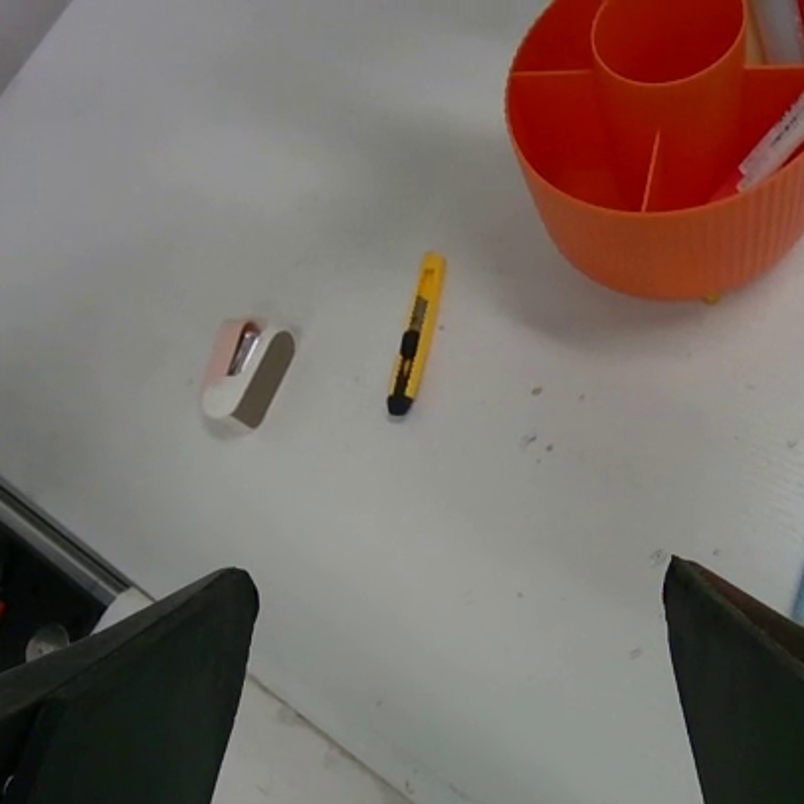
[INFO] the orange tub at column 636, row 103 offset from gripper (L/R) (centimetres; positive means left): -6.8
[INFO] gripper advance needed to reach the orange tub (centimetres): 24.1
